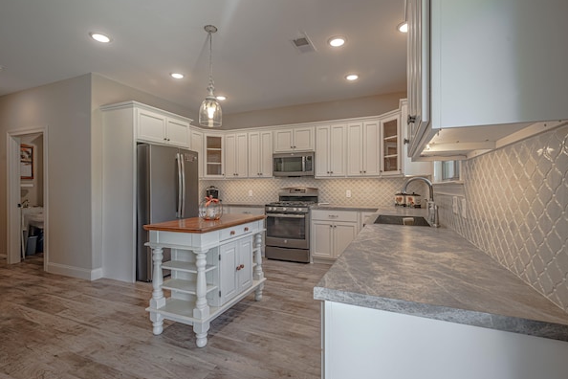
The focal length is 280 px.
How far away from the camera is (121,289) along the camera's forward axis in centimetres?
328

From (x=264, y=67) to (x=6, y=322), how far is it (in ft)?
11.9

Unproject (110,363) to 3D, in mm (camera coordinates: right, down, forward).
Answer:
(-1186, 1184, 1900)

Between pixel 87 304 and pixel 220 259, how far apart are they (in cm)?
165

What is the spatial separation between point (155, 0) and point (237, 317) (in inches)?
109

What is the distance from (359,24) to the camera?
8.13 ft

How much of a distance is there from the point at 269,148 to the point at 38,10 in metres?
3.29

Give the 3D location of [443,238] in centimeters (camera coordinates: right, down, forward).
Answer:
(94, 29, 164)

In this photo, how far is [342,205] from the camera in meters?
4.70

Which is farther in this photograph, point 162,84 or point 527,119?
point 162,84

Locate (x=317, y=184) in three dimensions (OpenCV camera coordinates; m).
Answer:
(0.60, -0.10, 4.89)

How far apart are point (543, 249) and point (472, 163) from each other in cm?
80

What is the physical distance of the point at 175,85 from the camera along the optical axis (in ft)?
13.0

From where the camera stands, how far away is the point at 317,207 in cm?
439

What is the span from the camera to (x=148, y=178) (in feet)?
11.3

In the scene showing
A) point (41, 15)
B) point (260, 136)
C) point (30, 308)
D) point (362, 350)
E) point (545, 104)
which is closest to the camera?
point (545, 104)

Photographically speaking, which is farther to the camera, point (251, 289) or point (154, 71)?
point (154, 71)

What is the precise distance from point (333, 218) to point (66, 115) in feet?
13.3

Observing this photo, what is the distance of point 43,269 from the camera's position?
4.08 m

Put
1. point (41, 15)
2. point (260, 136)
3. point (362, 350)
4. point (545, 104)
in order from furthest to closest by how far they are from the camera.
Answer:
1. point (260, 136)
2. point (41, 15)
3. point (362, 350)
4. point (545, 104)

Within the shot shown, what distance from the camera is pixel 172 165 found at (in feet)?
12.2

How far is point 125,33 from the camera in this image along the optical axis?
102 inches

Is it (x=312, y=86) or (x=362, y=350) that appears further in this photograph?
(x=312, y=86)
